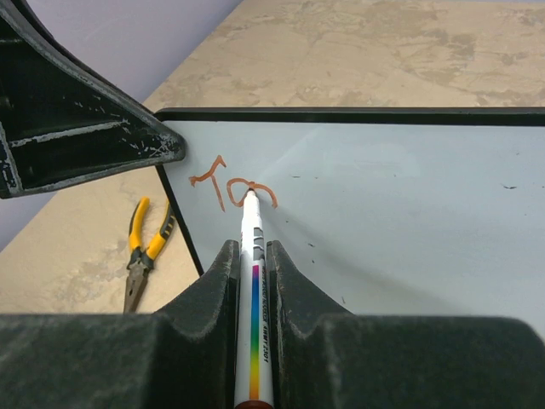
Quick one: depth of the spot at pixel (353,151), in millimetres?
170 millimetres

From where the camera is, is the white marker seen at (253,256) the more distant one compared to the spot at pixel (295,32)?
nope

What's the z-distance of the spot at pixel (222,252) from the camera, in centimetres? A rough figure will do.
14 centimetres

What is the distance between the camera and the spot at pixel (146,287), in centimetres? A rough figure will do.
40 centimetres

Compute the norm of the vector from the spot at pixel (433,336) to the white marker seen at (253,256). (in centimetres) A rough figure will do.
11 centimetres

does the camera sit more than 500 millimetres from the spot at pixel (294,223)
nope

